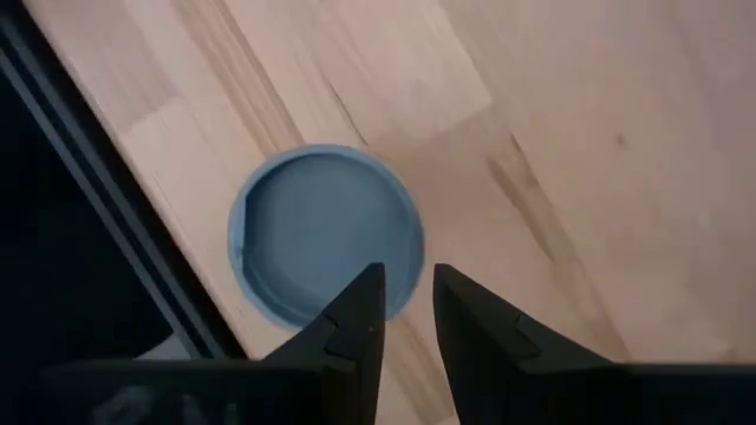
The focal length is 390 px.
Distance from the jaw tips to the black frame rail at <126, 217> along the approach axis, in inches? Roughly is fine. 4 inches
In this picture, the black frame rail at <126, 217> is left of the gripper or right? left
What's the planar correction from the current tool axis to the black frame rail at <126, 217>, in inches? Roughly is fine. 6 inches to the left, 1 inch down
